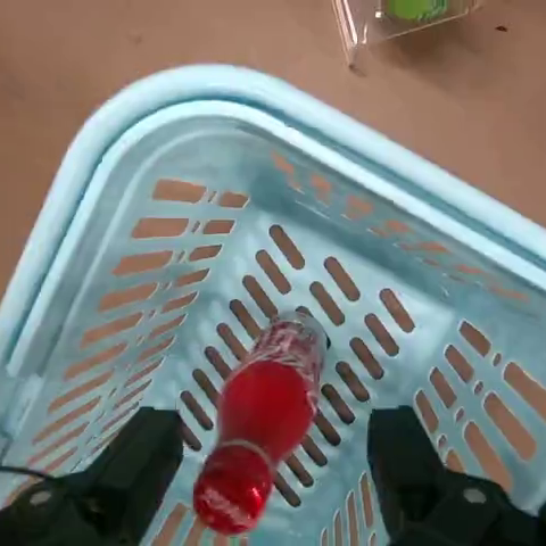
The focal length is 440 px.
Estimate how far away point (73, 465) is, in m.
0.279
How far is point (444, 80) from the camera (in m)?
0.302
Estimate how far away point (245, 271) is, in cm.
33.6
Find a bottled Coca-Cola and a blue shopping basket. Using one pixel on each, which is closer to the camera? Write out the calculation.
Bottled Coca-Cola: at (263, 415), depth: about 20.1 cm
Blue shopping basket: at (76, 171), depth: about 15.1 cm
Compare the depths: 15.1 < 20.1
Closer to the camera: blue shopping basket
